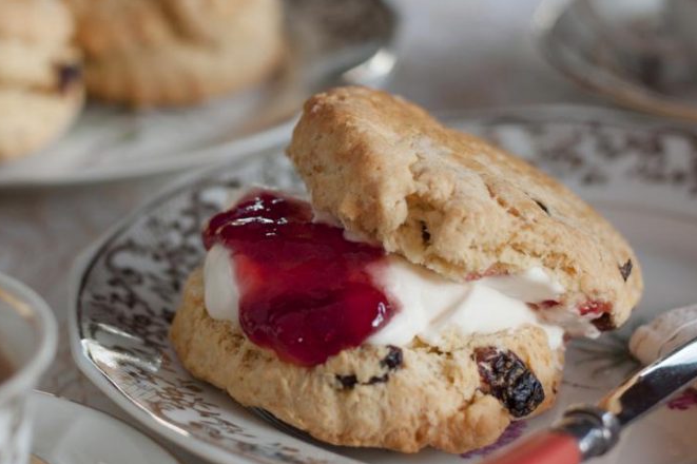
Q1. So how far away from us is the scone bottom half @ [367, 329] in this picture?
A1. 30.0 cm

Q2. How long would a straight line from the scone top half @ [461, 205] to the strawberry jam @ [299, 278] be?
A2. 3.2 cm

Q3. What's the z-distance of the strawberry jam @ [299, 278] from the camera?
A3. 30.7 cm

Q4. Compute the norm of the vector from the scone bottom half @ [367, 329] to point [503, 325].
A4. 2.8 cm

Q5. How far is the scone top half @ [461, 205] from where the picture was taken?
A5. 29.8 cm

